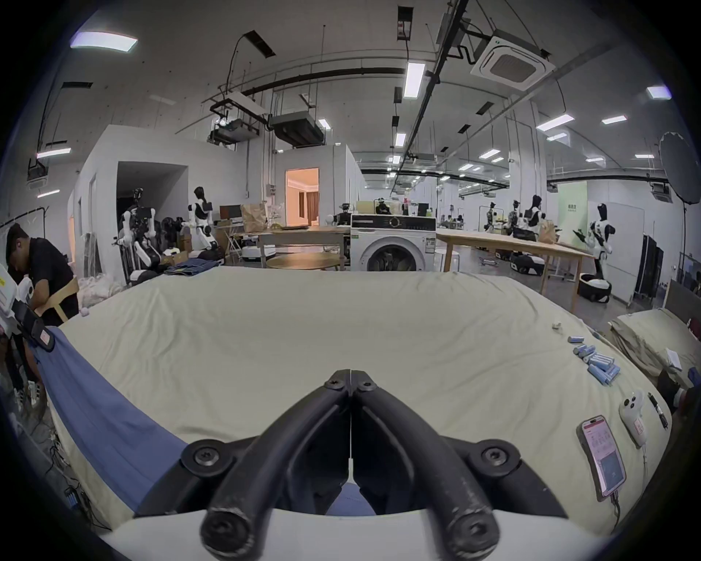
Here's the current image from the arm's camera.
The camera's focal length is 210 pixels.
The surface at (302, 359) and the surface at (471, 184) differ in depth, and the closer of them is the surface at (302, 359).
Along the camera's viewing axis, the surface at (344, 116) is 6.30 m out.
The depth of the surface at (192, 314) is 0.50 m.
